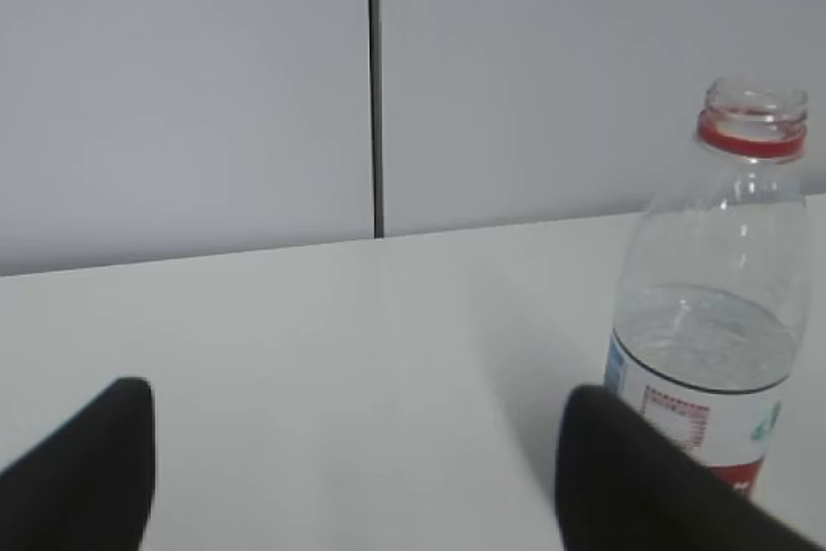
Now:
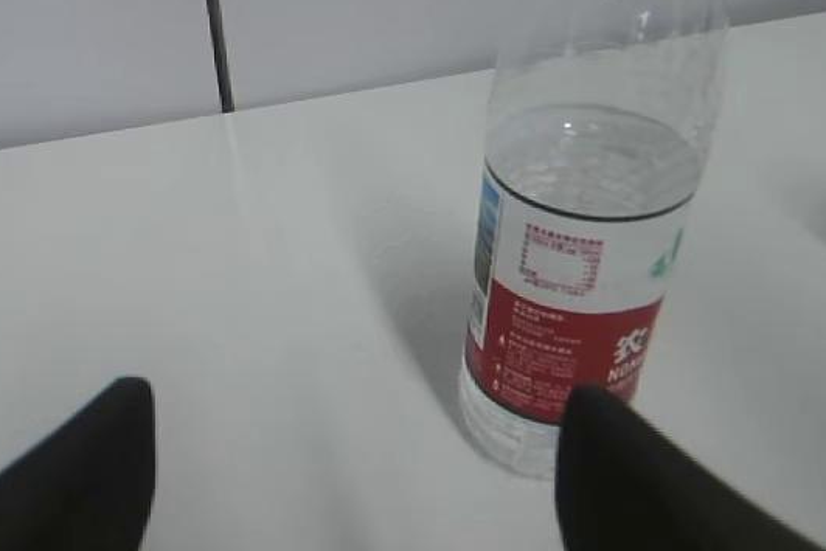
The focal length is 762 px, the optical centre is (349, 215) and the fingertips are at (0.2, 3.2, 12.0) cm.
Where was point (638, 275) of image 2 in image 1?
[741, 437]
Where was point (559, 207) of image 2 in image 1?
[673, 376]
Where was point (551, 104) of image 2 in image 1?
[672, 283]
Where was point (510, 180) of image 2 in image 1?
[633, 348]
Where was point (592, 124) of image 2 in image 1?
[704, 303]
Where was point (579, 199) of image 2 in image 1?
[691, 370]
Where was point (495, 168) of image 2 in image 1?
[621, 336]
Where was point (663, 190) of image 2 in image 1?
[762, 370]
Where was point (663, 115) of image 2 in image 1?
[766, 302]
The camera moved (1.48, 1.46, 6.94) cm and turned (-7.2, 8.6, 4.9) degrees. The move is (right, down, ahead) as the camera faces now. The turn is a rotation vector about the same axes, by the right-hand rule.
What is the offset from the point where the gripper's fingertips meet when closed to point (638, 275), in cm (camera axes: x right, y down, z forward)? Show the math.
Same point in image 1: (741, 437)
Lens distortion: small, but the shift is too small to rely on once the turn is undone
Estimated depth ~ 21.9 cm
Right of the camera = (x - centre x) * depth / focal length = (638 - 349) * 21.9 / 762 = 8.3 cm
Down from the camera = (y - centre y) * depth / focal length = (275 - 215) * 21.9 / 762 = 1.7 cm
Offset = (right, down, depth) - fingertips = (8.3, 1.7, 21.9) - (0.2, 3.2, 12.0) = (8.1, -1.5, 9.9) cm
Between the fingers? no
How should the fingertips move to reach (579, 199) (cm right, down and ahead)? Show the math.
Same point in image 1: (691, 370)
Lens distortion: small
Without the rotation = (691, 370) rotated by (7.2, -8.6, -4.9) degrees = (565, 244)
Parallax in y = 244 - 199 = 45 px
Pixels from centre = 244 - 215 = 29 px
Depth = (focal length * move down - pixels from centre * move ahead) / parallax = (762 * 1.46 - 29 * 6.94) / 45 = (1112.52 - 201.26) / 45 = 911.26 / 45 = 20.3 cm
Right of the camera = (x - centre x) * depth / focal length = (579 - 349) * 20.3 / 762 = 6.1 cm
Down from the camera = (y - centre y) * depth / focal length = (199 - 215) * 20.3 / 762 = -0.4 cm
Offset = (right, down, depth) - fingertips = (6.1, -0.4, 20.3) - (0.2, 3.2, 12.0) = (5.9, -3.6, 8.3) cm
Between the fingers? no
